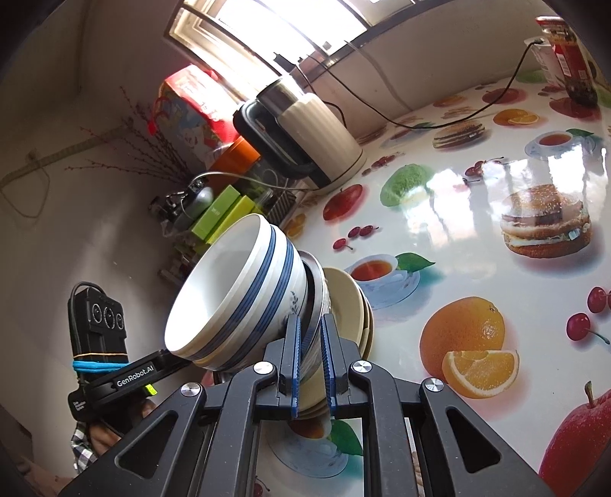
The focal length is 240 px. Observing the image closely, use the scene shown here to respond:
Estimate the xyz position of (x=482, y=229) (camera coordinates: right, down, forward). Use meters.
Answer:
(0.155, -0.026, 0.161)

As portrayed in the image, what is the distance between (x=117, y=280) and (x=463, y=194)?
1.21m

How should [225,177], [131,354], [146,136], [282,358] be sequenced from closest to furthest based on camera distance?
[282,358] → [225,177] → [146,136] → [131,354]

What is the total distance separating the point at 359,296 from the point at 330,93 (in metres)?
0.55

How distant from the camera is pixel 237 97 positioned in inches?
23.17

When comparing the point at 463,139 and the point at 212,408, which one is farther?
the point at 463,139

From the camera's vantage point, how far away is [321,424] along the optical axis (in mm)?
160

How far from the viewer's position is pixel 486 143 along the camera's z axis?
0.20 metres

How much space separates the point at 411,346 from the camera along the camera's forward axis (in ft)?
0.51

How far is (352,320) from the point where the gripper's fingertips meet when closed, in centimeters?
5.6

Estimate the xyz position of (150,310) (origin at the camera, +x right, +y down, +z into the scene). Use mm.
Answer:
(-724, 239, 908)

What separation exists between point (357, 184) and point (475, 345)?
32.5cm

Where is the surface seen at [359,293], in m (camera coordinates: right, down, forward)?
(0.043, 0.027, 0.181)

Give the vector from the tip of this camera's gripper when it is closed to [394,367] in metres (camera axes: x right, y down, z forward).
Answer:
(0.066, 0.045, 0.024)

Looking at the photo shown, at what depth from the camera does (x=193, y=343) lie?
0.10 metres

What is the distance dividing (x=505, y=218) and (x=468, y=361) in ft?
0.41

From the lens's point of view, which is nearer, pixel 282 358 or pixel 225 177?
pixel 282 358

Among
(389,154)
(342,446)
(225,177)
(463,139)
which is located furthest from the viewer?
(225,177)

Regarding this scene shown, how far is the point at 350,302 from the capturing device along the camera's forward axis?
185mm

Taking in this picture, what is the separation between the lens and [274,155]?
1.150ft

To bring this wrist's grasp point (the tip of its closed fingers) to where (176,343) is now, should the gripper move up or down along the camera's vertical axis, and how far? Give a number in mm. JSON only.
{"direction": "down", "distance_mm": 20}

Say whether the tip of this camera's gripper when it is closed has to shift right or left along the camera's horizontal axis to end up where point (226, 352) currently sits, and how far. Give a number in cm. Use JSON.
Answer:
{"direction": "left", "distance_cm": 4.2}

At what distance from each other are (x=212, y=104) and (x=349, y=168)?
452 mm

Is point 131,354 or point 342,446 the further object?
point 131,354

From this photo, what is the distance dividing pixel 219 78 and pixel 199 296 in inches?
28.26

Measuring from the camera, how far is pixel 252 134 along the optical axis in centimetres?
32.8

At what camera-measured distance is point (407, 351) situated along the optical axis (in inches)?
6.09
